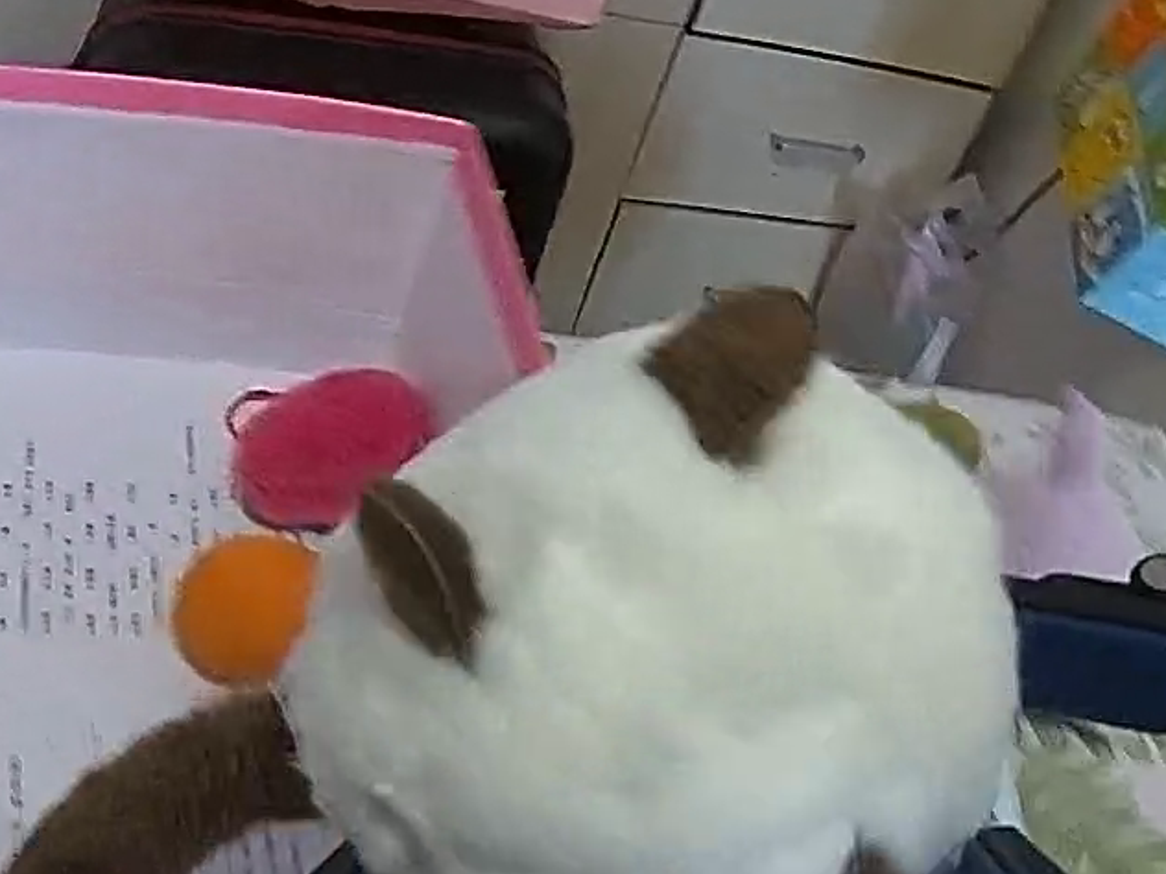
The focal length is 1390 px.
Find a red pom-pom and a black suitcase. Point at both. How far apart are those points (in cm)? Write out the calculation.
Red pom-pom: at (314, 447), depth ≈ 40.5 cm
Black suitcase: at (161, 23), depth ≈ 86.6 cm
Gap across the image ≈ 41.5 cm
Depth gap = 86.6 - 40.5 = 46.1 cm
Total distance = √(gap across the image² + depth gap²) = √(41.5² + 46.1²) = 62.0 cm
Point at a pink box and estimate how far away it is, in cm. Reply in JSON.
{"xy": [17, 205], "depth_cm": 38.1}
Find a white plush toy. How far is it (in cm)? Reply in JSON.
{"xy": [654, 672], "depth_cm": 13.6}
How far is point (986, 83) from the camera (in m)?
1.291
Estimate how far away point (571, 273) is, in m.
1.333
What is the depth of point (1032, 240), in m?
1.259
